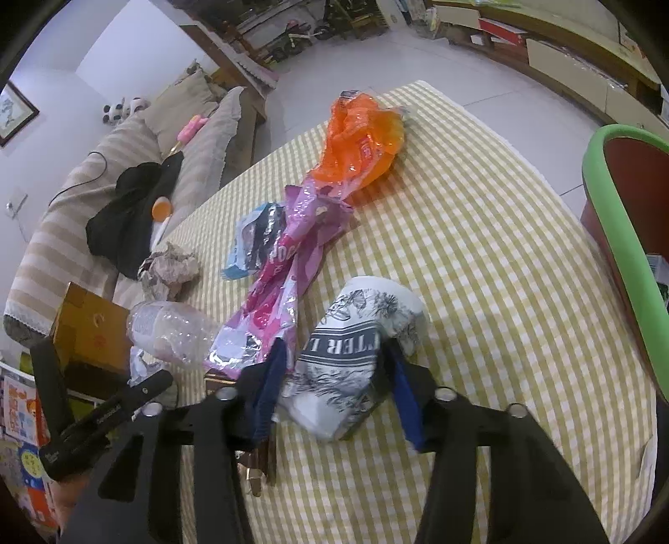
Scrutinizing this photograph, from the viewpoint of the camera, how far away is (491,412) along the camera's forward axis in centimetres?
6.1

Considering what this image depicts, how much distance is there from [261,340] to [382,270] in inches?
3.50

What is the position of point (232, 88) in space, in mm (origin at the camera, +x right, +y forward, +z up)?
(-719, 1322, 1351)

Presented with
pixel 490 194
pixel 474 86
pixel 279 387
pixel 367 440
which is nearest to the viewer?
pixel 279 387

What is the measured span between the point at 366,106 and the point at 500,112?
98.7 centimetres

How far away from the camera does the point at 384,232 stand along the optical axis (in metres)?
0.18

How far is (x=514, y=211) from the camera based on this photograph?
13.8 centimetres

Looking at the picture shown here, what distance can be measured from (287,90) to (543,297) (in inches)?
98.27

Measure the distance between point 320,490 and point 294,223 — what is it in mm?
176

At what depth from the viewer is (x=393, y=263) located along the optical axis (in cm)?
16.7

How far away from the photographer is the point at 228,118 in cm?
97.3

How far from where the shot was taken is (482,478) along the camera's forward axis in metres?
0.09

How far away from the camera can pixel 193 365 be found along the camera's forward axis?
17.9 cm

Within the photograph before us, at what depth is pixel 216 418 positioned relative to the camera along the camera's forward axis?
0.06 meters

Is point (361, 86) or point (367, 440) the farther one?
point (361, 86)

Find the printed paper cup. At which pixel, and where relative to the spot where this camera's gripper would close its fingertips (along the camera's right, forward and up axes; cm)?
(360,347), offset (0.8, -3.6, 1.2)

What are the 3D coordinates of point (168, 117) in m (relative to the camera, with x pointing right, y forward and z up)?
(-1.002, 1.066, 0.988)

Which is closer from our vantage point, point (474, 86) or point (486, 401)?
point (486, 401)
